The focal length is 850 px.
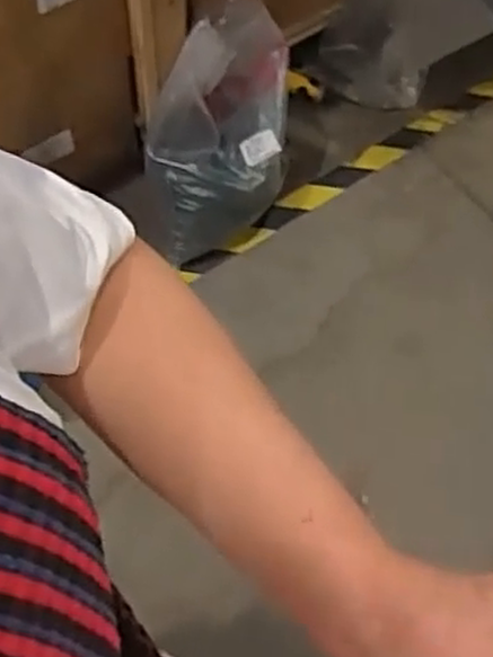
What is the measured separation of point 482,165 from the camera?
1639 mm

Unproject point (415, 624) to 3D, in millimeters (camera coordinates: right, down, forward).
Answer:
(54, 93, 285)

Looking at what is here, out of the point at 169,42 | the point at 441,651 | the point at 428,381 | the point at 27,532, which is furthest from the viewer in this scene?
the point at 428,381

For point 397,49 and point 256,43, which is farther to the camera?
point 397,49

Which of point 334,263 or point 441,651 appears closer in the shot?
point 441,651

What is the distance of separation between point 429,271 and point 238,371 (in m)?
1.26

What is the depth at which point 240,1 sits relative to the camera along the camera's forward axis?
4.145 feet

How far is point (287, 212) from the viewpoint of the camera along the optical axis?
159.3 cm

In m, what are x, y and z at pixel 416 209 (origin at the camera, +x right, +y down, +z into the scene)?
(0.321, -0.227, 1.597)

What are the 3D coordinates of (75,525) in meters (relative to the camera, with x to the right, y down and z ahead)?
(-0.053, 0.060, 0.273)

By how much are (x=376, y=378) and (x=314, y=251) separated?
260mm

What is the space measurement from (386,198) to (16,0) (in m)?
0.78

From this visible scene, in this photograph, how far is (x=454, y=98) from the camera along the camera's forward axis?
1.82m

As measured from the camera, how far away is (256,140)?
1.41m

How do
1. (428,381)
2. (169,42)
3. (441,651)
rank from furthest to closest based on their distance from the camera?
(428,381), (169,42), (441,651)

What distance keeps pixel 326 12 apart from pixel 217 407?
143.9 cm

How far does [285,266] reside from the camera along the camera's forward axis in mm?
1559

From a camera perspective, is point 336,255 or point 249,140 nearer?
point 249,140

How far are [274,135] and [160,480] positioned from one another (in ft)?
3.66

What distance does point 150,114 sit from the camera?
1414 millimetres

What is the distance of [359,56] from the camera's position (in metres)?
1.68

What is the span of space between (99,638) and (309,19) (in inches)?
59.06

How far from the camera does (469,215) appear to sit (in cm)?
159.0
